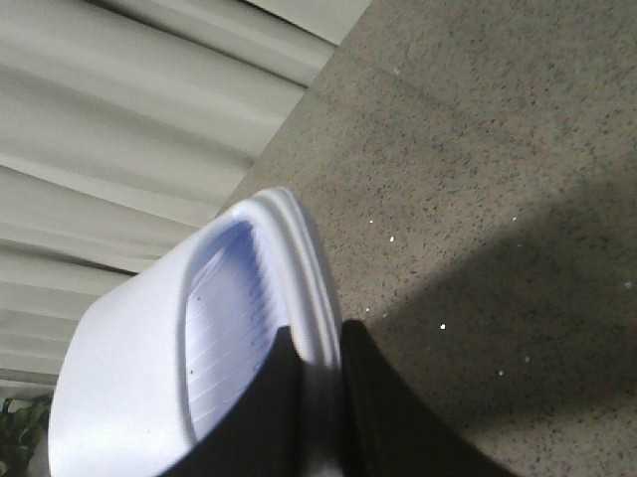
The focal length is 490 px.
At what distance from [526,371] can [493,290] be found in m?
0.051

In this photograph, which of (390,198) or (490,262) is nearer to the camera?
(490,262)

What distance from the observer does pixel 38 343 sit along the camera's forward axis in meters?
1.251

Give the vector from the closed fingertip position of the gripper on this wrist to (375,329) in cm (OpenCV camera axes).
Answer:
(4.2, 4.8, 26.8)

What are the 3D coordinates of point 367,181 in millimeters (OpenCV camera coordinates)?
(42, -43, 452)

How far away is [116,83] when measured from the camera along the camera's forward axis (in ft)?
2.136

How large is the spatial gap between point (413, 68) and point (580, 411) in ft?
1.017

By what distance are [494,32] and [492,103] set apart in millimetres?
60

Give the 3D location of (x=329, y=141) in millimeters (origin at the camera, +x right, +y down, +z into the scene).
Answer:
(9, -97, 544)

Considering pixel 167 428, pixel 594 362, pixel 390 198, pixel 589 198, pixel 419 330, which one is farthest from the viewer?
pixel 390 198

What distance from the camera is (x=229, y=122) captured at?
0.701m

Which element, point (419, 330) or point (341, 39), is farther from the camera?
point (341, 39)

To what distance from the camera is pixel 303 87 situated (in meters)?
0.650

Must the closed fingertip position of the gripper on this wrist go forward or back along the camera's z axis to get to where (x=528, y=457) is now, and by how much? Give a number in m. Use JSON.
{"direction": "forward", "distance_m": 0.133}

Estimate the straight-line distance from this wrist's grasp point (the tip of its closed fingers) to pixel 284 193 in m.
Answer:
0.043

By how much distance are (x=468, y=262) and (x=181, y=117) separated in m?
0.521

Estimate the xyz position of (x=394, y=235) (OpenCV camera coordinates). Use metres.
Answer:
(0.059, 0.006, 0.395)

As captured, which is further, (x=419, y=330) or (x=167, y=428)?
(x=419, y=330)

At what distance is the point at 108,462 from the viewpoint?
0.121 meters

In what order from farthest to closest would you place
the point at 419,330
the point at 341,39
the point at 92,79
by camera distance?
the point at 92,79, the point at 341,39, the point at 419,330

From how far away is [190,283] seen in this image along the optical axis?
0.462 ft

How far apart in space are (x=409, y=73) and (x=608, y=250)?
0.839 feet

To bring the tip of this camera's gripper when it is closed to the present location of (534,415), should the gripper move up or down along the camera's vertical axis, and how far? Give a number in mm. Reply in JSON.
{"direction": "down", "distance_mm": 65}

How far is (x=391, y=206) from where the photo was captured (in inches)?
16.10

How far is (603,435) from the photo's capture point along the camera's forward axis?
8.74 inches

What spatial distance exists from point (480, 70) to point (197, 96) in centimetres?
41.4

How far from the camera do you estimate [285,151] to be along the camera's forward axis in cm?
65.1
